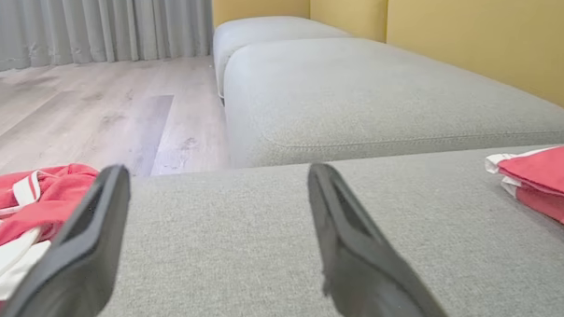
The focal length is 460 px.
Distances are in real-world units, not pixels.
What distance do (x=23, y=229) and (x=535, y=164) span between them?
39.7 centimetres

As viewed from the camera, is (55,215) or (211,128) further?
(211,128)

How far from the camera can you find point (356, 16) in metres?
1.985

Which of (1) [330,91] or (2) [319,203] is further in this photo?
(1) [330,91]

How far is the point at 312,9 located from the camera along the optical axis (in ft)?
9.104

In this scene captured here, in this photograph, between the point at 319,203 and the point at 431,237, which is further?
the point at 431,237

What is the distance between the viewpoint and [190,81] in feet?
9.068

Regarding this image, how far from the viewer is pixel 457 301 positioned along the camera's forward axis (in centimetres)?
29.5

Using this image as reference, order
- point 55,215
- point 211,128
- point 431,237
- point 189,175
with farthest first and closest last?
point 211,128 → point 189,175 → point 431,237 → point 55,215

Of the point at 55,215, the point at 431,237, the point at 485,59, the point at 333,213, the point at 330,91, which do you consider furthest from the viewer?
the point at 485,59

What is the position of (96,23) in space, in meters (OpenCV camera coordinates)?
(-1.489, -1.093, 3.482)

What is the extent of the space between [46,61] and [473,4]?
335.8 centimetres

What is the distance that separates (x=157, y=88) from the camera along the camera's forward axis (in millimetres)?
2633

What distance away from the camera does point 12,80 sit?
2.981m

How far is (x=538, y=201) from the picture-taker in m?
0.388

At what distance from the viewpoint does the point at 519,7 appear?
3.328 ft

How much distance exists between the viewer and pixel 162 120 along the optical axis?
2.003 metres

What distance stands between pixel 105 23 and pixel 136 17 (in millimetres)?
256

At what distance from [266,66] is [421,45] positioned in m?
0.545

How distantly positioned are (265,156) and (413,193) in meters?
0.330

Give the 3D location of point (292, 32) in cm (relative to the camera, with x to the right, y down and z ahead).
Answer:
(4.2, -52.6, 190.1)

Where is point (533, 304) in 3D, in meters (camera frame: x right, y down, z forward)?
(0.148, 0.086, 0.293)

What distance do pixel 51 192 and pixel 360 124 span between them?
1.639 ft
